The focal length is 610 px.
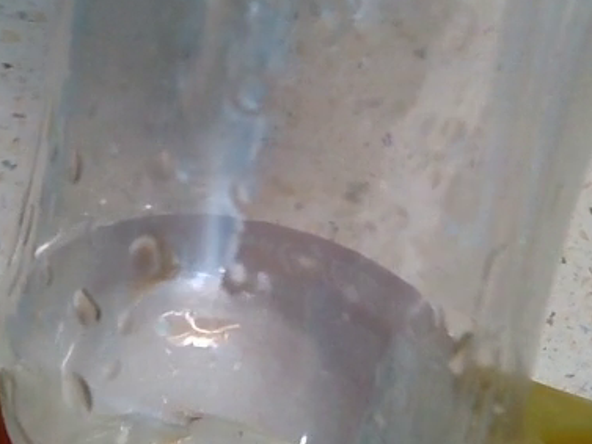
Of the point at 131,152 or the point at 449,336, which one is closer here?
the point at 131,152

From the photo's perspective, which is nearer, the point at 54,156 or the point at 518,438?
the point at 518,438

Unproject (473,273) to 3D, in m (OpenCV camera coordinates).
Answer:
(0.049, 0.014, 0.180)

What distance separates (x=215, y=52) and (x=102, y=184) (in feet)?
0.150

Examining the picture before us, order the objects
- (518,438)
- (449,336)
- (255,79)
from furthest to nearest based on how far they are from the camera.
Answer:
(449,336) → (255,79) → (518,438)

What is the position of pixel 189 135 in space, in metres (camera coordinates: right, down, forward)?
(-0.028, -0.023, 0.158)

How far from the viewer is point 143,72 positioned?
15.2cm

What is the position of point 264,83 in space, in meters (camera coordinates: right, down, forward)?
(-0.008, -0.036, 0.155)

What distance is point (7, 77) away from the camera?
150 millimetres

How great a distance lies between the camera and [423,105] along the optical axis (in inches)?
6.38

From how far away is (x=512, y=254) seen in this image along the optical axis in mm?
180

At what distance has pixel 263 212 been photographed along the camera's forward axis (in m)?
0.164

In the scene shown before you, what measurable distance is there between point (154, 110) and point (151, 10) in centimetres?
2.6

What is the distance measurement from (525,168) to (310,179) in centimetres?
5.8

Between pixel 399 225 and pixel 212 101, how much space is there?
61 millimetres

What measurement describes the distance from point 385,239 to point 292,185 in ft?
0.098

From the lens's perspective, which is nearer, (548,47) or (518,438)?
(518,438)

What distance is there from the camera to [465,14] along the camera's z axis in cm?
15.5

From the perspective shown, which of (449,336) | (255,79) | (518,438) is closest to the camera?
(518,438)

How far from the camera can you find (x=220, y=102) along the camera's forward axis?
6.14 inches

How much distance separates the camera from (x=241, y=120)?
6.22 inches

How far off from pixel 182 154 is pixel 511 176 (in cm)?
8.8

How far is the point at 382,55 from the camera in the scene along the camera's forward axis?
0.512ft
